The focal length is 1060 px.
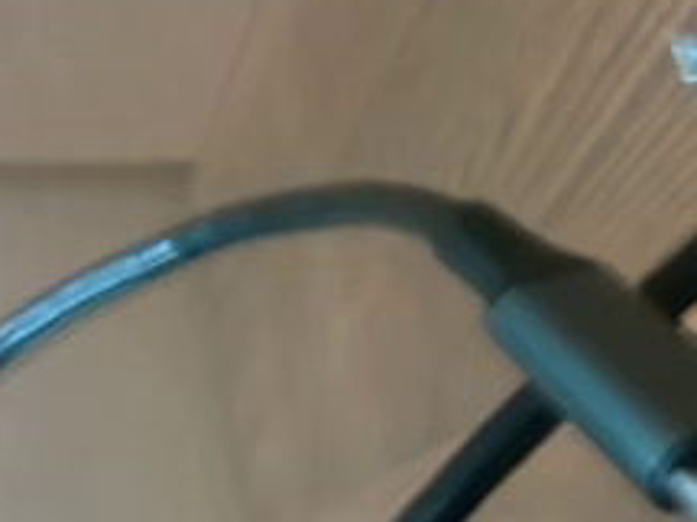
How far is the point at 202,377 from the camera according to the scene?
108.9cm

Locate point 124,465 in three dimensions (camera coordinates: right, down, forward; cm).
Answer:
(-20.6, 19.5, 103.7)

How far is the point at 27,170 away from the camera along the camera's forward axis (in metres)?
1.119

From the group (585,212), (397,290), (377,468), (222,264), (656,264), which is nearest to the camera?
(656,264)

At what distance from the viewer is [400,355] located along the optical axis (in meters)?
0.628

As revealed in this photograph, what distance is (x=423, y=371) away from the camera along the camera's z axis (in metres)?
0.597

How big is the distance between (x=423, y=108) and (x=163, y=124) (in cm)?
50.3

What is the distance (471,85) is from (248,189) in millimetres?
432

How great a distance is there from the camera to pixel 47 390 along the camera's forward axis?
1047 millimetres

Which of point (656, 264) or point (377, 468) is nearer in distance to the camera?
point (656, 264)

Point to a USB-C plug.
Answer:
[675,423]

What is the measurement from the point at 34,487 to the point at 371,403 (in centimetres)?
45.5

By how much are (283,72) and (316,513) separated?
33.4 cm

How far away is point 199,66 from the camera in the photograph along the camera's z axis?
0.942 meters

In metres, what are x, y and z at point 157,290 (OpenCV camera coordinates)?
(-0.184, 0.032, 1.112)

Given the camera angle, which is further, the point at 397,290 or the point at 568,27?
the point at 397,290

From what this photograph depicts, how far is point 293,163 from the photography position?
0.793 meters

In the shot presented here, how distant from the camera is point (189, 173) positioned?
3.699 feet
